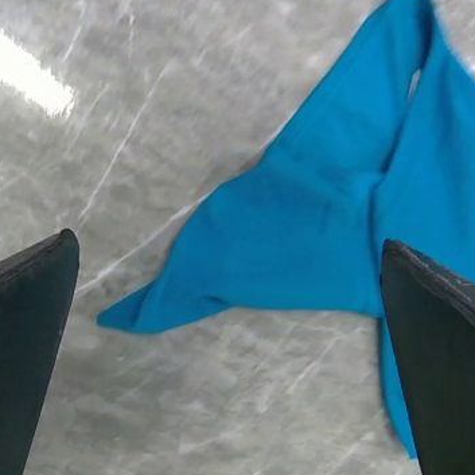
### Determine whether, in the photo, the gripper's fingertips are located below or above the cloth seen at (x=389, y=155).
below

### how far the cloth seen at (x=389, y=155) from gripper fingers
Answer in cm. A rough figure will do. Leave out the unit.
23

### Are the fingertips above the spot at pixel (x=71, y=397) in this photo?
yes

